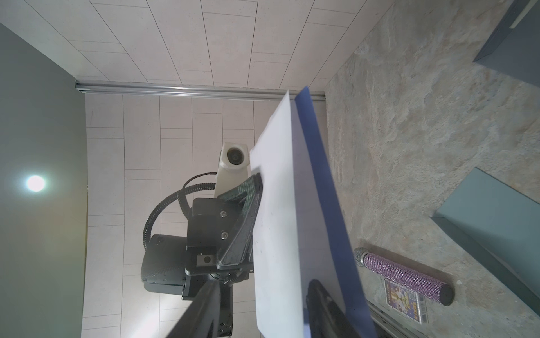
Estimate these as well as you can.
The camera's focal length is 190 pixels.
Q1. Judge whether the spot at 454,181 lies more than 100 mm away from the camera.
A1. Yes.

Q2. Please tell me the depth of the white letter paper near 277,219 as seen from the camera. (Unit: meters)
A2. Roughly 0.132 m from the viewpoint.

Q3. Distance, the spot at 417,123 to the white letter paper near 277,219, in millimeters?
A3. About 443 mm, straight-line.

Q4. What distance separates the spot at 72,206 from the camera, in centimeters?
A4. About 61.6 cm from the camera.

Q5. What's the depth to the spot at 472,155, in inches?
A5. The camera is 12.3 in from the spot at 472,155.

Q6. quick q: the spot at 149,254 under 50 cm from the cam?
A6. Yes.

